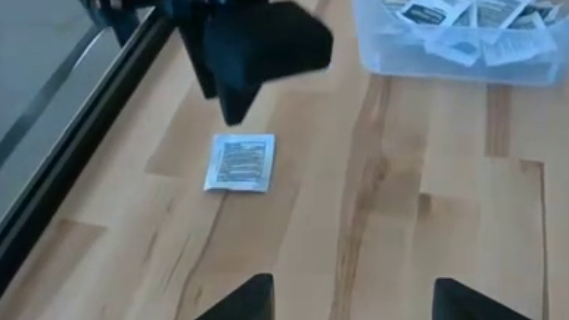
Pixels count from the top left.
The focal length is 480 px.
What forward distance along the gripper's axis separates the fingertips from the small white packet at (243, 151)?
(a) 284 mm
(b) 132 mm
(c) 61 mm
(d) 28 mm
(a)
left or right for the small white packet at (243, 151)
(a) right
(b) left
(b)
